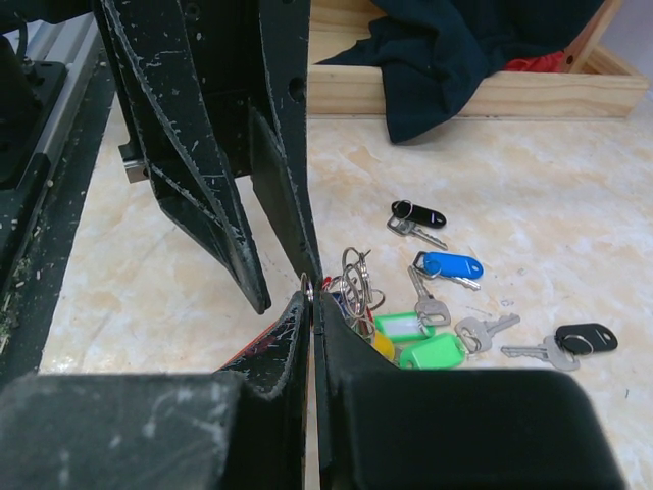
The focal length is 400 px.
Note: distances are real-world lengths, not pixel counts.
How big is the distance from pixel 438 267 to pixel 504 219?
0.102 metres

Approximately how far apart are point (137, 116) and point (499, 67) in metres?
0.420

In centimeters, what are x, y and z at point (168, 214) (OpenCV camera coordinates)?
(-7.2, -1.5, 18.3)

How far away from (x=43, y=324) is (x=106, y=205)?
0.333 ft

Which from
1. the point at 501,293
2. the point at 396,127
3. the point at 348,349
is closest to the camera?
the point at 348,349

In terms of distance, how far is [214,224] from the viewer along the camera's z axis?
170mm

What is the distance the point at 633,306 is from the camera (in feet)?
1.016

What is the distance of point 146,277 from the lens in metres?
0.278

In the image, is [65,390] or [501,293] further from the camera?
[501,293]

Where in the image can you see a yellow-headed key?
(384, 347)

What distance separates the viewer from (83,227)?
0.300 m

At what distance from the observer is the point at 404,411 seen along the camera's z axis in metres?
0.032

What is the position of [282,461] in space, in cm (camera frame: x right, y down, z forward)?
(-0.6, 3.0, 5.6)

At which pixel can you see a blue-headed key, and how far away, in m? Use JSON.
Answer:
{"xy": [451, 266], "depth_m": 0.308}

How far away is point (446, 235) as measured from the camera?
1.111 feet

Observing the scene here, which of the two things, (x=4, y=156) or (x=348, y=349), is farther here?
(x=4, y=156)

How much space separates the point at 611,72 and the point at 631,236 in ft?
0.888

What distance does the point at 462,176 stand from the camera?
39.5cm

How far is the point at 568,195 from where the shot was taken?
0.396 meters
